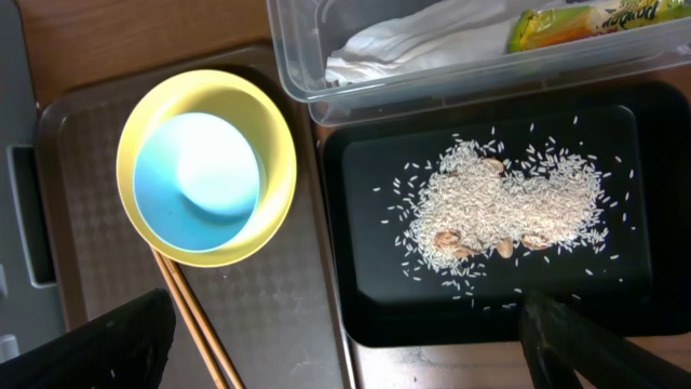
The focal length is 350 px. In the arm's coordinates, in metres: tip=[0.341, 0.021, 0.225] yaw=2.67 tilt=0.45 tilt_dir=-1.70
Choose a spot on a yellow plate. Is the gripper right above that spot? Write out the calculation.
Yellow plate: at (212, 92)
Spot straight below the gripper: (383, 228)
Error right in the image ≈ -0.165 m
Error up in the image ≈ 0.129 m
Image right, in the arm's axes = (cos(yaw), sin(yaw)) = (cos(2.67), sin(2.67)) = (-0.891, 0.454)
Image up, in the arm's axes = (-sin(yaw), cos(yaw)) = (-0.454, -0.891)
Move = error right · image right + error up · image up = -0.165 · (-0.891, 0.454) + 0.129 · (-0.454, -0.891) = (0.088, -0.190) m
Goal = tip + move = (0.341, 0.021) + (0.088, -0.190) = (0.429, -0.169) m
Distance to move = √(0.088² + (-0.190)²) = 0.209 m
Lined up (within 0.02 m)? 0.209 ≥ 0.02, so no
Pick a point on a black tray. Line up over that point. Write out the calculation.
Black tray: at (402, 312)
Spot straight below the gripper: (383, 228)
Error right in the image ≈ 0.018 m
Error up in the image ≈ -0.079 m
Image right, in the arm's axes = (cos(yaw), sin(yaw)) = (cos(2.67), sin(2.67)) = (-0.891, 0.454)
Image up, in the arm's axes = (-sin(yaw), cos(yaw)) = (-0.454, -0.891)
Move = error right · image right + error up · image up = 0.018 · (-0.891, 0.454) + (-0.079) · (-0.454, -0.891) = (0.020, 0.079) m
Goal = tip + move = (0.341, 0.021) + (0.020, 0.079) = (0.361, 0.100) m
Distance to move = √(0.020² + 0.079²) = 0.081 m
Lined up before moving (within 0.02 m)? 0.081 ≥ 0.02, so no
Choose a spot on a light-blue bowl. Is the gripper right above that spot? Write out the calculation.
Light-blue bowl: at (198, 177)
Spot straight below the gripper: (383, 228)
Error right in the image ≈ -0.185 m
Error up in the image ≈ 0.047 m
Image right, in the arm's axes = (cos(yaw), sin(yaw)) = (cos(2.67), sin(2.67)) = (-0.891, 0.454)
Image up, in the arm's axes = (-sin(yaw), cos(yaw)) = (-0.454, -0.891)
Move = error right · image right + error up · image up = -0.185 · (-0.891, 0.454) + 0.047 · (-0.454, -0.891) = (0.143, -0.126) m
Goal = tip + move = (0.341, 0.021) + (0.143, -0.126) = (0.484, -0.105) m
Distance to move = √(0.143² + (-0.126)²) = 0.191 m
Lined up (within 0.02 m)? 0.191 ≥ 0.02, so no
